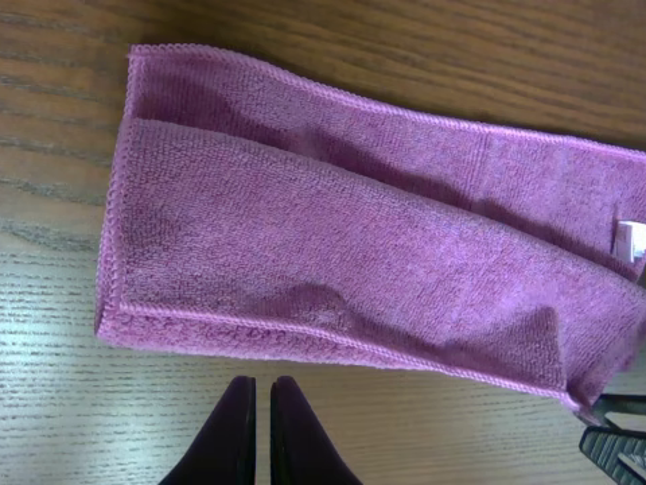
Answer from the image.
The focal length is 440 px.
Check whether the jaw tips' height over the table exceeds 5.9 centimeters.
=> Yes
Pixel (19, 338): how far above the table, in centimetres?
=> Its height is 0.0 centimeters.
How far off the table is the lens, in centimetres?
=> The camera is at 18.2 centimeters.
